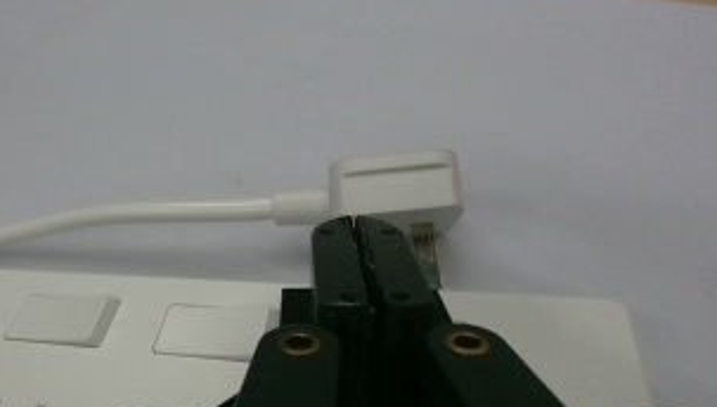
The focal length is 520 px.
greater camera distance (the surface at <325, 344>, the surface at <457, 287>): the surface at <457, 287>
depth reading for the surface at <1, 214>: 19.4 cm
nearer to lens (the surface at <244, 275> / the surface at <372, 24>): the surface at <244, 275>
the surface at <491, 242> depth from viewpoint: 16.3 cm
the surface at <114, 315> depth estimate: 12.6 cm
the surface at <114, 315> ↔ the surface at <1, 214> distance: 10.9 cm
direct distance the surface at <372, 24>–the surface at <325, 344>: 21.9 cm
